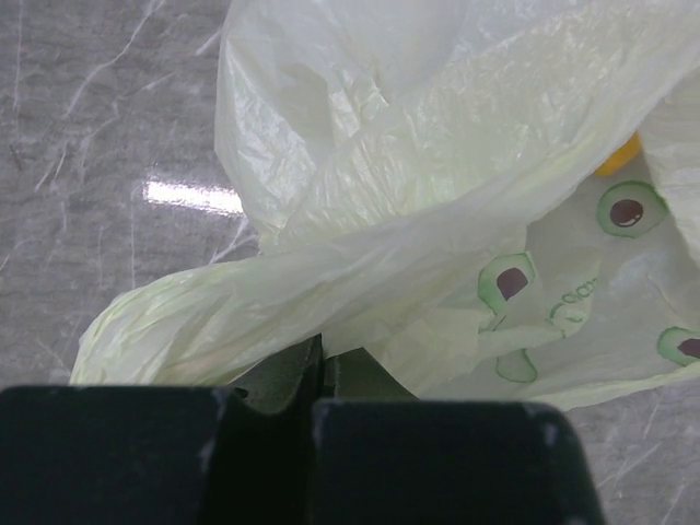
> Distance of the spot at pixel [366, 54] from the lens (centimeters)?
About 19.8 centimeters.
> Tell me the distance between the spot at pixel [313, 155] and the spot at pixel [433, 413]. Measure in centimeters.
17.1 centimeters
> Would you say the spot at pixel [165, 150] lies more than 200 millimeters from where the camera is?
yes
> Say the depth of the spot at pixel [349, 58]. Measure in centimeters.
It's roughly 19.8 centimeters from the lens.
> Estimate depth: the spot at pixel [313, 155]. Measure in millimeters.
I'd say 191 millimeters.
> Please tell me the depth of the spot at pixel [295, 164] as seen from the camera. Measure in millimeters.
Around 191 millimeters.
